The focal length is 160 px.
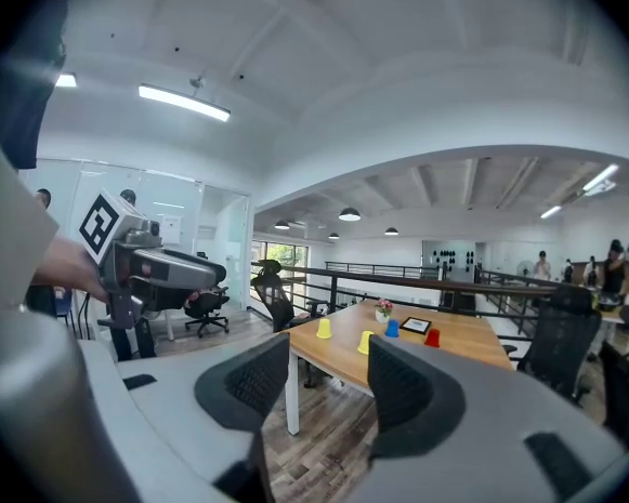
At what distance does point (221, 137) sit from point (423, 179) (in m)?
4.855

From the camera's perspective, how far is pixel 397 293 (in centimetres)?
543.1

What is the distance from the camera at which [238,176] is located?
287.0 cm

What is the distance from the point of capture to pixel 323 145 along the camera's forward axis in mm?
2077

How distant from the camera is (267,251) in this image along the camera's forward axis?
5.845 metres

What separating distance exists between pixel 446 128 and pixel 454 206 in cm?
504.3

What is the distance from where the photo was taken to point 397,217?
5.809m

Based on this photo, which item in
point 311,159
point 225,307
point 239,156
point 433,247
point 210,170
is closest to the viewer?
point 311,159

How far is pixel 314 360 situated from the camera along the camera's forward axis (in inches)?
21.43

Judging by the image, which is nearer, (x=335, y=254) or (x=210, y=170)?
(x=210, y=170)

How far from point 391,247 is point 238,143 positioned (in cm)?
593.3

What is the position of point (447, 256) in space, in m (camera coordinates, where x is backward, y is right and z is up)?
(-4.993, 4.966, -0.174)

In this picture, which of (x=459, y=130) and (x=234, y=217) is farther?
(x=234, y=217)

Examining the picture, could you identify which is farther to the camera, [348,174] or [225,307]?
[225,307]

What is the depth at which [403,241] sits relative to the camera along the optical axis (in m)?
5.781

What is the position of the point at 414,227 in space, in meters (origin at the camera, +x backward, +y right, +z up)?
(-5.415, 3.685, 0.915)

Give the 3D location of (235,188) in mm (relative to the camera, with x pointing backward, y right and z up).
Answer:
(-2862, -1497, 1179)

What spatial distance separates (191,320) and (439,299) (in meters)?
5.777

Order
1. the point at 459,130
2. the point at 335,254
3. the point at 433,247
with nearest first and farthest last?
the point at 459,130
the point at 433,247
the point at 335,254

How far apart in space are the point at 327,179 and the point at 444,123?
4.593ft

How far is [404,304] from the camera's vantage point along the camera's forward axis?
50.36 inches

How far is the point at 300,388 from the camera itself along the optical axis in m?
1.134

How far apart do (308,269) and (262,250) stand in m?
4.002
